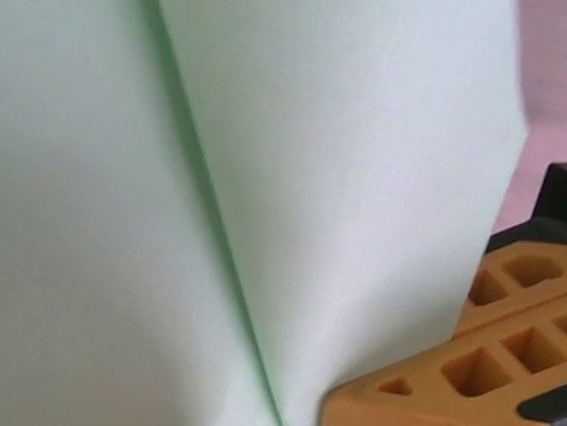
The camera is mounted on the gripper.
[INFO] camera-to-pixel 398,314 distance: 11.3 cm
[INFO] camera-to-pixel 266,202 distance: 9.1 cm
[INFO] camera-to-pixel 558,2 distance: 24.3 cm
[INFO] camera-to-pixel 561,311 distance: 12.1 cm
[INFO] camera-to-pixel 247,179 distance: 9.0 cm
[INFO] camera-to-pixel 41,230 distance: 6.6 cm
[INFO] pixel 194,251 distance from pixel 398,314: 4.4 cm
